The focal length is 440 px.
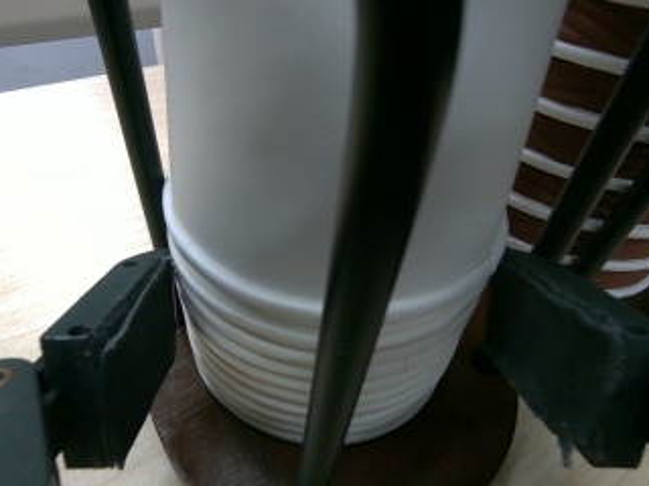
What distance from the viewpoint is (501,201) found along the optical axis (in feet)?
0.224

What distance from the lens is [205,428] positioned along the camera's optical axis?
4.25 inches

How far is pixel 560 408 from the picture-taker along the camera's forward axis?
7.6 cm

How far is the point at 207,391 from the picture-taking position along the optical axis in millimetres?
115

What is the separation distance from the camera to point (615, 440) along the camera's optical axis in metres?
0.069

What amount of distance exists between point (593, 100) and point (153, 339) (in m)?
0.116

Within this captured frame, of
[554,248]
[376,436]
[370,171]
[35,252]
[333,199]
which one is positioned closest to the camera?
[370,171]

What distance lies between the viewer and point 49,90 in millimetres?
269

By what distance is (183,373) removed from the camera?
0.118 meters

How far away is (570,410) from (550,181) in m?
0.074

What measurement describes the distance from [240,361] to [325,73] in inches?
2.05

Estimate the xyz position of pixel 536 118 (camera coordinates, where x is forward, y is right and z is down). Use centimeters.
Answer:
(12.4, 5.8, -3.4)

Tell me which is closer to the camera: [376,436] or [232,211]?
[232,211]

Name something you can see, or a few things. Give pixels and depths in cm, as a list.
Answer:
- brown disc (201, 434): 10.7 cm

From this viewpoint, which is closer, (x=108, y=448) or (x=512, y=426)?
(x=108, y=448)

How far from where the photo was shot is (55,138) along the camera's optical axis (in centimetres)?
22.6

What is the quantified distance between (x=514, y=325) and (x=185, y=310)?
6.3 centimetres

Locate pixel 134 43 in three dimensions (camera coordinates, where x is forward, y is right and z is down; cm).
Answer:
(7.7, -3.4, -3.6)
